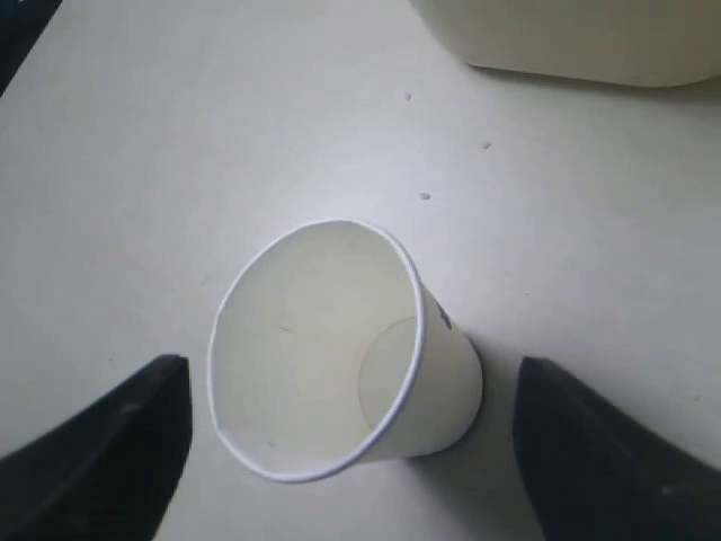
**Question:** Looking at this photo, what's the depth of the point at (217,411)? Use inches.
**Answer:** about 6.5 inches

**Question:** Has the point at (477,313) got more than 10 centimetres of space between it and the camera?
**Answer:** yes

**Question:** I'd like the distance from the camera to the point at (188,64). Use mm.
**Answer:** about 411 millimetres

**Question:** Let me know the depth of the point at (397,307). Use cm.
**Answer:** about 23.5 centimetres

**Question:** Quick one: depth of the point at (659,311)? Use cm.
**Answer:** about 19.4 centimetres

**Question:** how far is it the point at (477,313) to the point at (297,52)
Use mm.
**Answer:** about 212 millimetres

